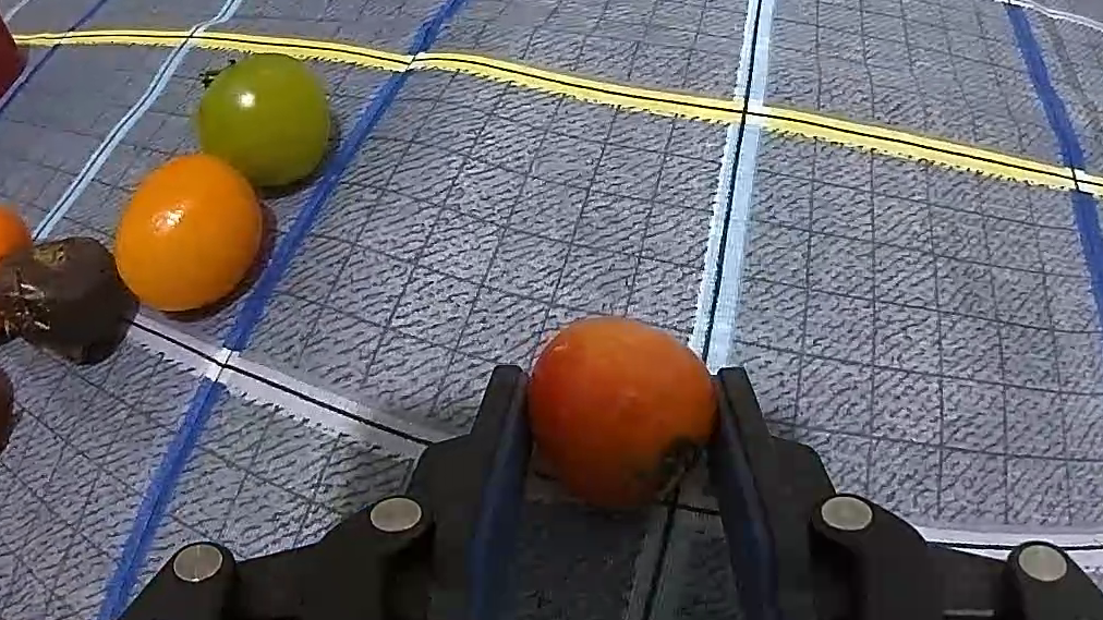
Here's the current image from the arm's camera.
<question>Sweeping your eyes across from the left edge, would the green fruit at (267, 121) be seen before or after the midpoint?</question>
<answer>Before.</answer>
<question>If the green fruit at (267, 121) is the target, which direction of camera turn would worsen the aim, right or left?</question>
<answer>Right.</answer>
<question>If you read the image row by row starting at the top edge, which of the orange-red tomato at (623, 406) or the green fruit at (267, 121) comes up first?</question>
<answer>The green fruit.</answer>
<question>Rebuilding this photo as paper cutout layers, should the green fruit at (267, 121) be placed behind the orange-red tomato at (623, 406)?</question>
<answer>Yes.</answer>
